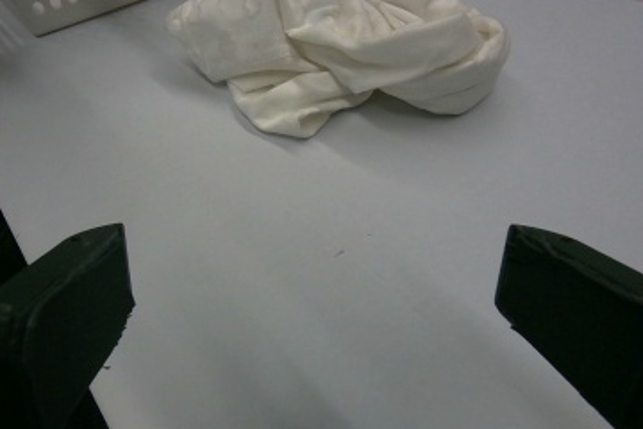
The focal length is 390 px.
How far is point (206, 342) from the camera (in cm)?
16.0
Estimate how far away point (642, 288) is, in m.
0.06
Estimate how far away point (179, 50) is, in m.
0.32
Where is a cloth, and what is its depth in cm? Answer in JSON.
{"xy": [349, 54], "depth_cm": 21.9}
